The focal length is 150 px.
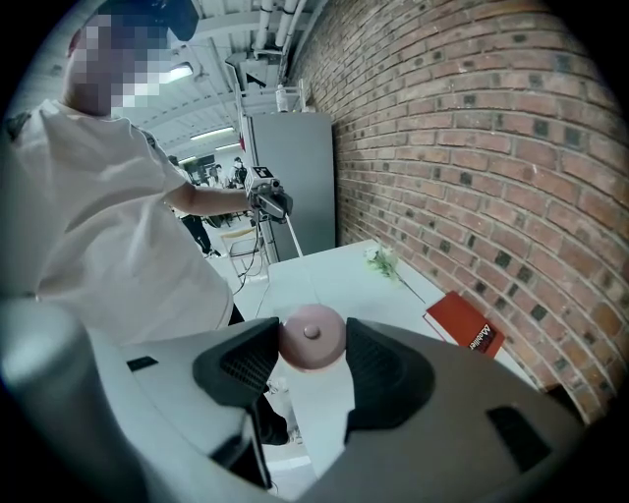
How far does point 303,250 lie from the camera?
118.0 cm

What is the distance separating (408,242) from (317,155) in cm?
75.3

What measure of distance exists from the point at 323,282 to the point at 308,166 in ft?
2.426

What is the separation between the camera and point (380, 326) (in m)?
0.078

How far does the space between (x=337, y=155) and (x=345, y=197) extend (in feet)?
1.051

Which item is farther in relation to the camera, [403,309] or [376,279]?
[376,279]

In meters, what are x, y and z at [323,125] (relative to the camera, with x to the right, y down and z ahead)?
(0.052, -0.791, 0.785)

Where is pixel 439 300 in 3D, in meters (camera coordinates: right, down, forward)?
(0.415, 0.171, 0.397)

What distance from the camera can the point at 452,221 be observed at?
383 millimetres

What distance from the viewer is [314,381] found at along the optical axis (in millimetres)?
287

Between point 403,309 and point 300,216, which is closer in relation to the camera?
point 403,309

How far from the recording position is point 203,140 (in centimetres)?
311.3

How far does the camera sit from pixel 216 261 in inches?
87.98

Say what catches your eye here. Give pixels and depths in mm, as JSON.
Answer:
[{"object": "tape measure", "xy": [312, 337], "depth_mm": 88}]

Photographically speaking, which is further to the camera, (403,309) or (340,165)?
(340,165)

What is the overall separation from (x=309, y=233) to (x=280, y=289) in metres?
0.631

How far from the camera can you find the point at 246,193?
1.348 feet

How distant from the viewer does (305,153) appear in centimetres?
84.3
